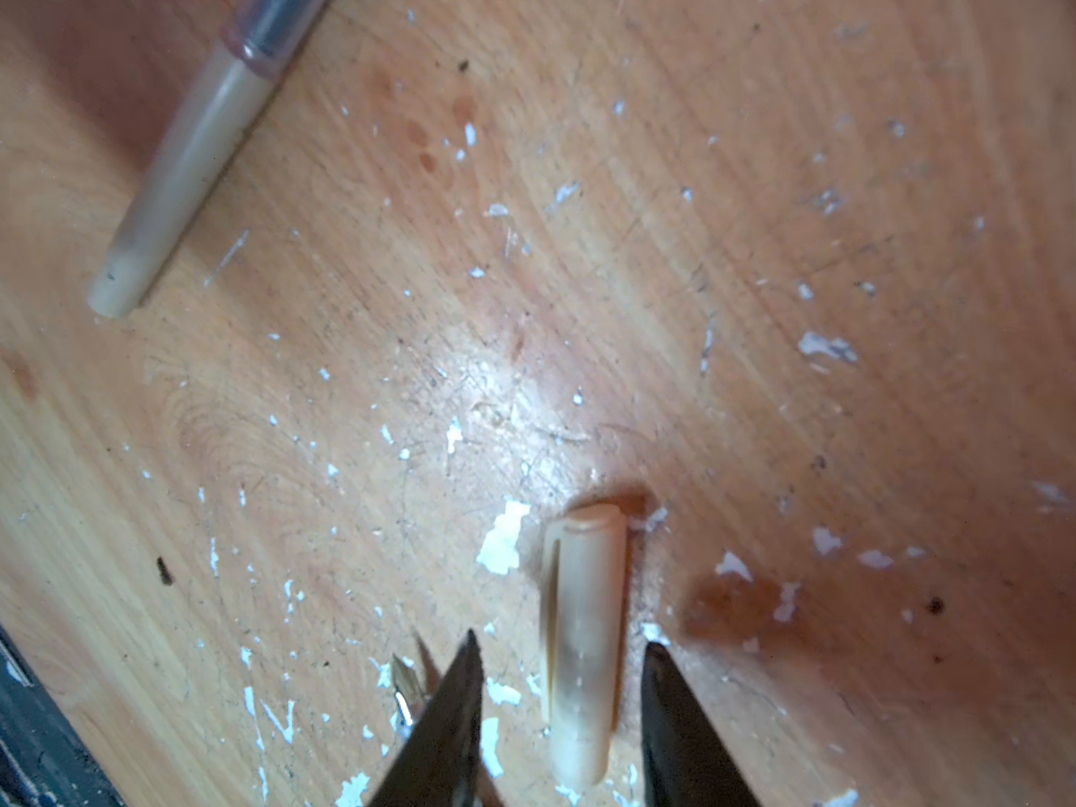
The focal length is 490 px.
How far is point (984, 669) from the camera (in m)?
0.08
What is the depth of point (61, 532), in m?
0.18
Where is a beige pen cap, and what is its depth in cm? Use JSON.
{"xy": [584, 541], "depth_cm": 9.6}
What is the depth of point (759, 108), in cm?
7.8
